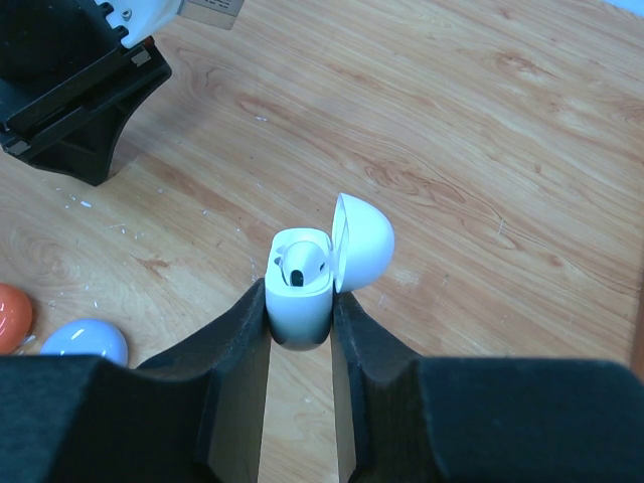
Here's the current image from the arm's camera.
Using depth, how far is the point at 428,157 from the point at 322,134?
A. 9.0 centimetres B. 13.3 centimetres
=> A. 9.0 centimetres
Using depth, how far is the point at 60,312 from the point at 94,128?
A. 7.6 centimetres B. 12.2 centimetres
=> B. 12.2 centimetres
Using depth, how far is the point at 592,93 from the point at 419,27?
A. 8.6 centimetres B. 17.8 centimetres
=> B. 17.8 centimetres
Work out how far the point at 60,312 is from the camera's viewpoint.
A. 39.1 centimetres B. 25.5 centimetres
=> B. 25.5 centimetres
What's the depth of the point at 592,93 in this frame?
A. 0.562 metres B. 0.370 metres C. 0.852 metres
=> B. 0.370 metres
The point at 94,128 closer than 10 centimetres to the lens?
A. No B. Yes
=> A. No
